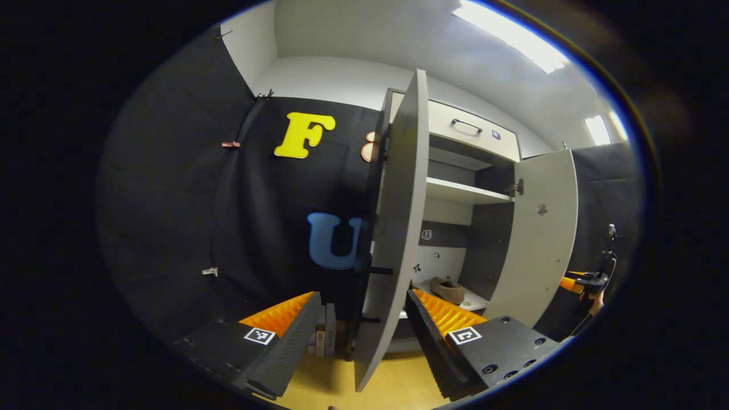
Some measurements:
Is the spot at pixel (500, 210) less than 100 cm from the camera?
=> Yes.
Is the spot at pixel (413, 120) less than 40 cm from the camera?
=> Yes.
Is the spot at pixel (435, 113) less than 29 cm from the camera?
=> No.
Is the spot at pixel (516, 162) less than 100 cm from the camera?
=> Yes.
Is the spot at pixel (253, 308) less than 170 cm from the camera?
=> Yes.
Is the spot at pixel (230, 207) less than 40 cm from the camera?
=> No.
